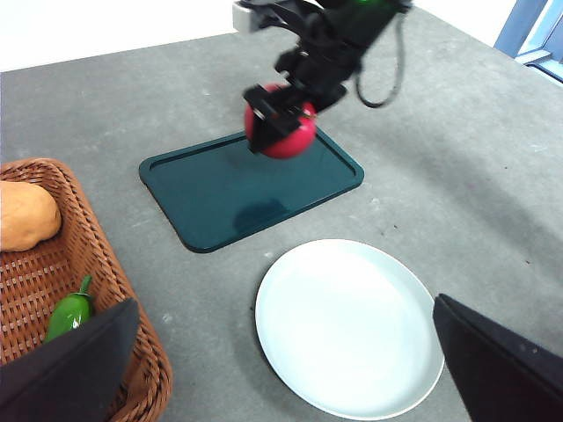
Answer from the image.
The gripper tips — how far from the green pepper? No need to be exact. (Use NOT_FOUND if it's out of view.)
27 cm.
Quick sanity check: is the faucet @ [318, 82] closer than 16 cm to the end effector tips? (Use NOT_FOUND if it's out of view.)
NOT_FOUND
